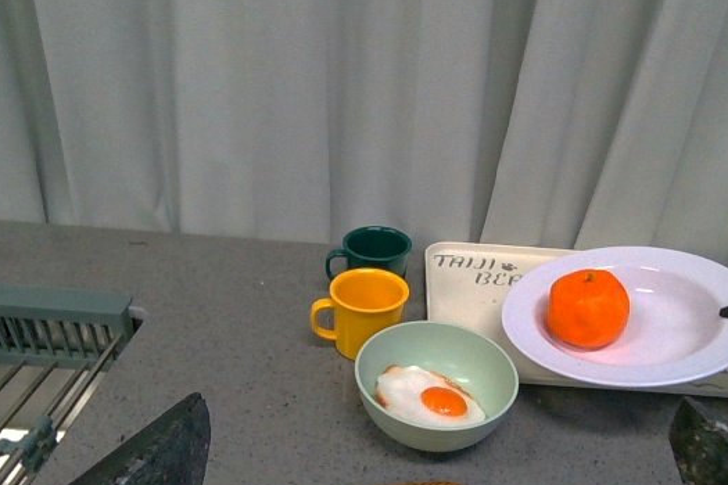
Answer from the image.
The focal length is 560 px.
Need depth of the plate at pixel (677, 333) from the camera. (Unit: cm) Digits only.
46.5
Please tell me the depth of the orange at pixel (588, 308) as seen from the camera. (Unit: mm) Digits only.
462
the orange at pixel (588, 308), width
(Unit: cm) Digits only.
6.8
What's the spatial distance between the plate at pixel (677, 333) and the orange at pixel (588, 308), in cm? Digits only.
8.0
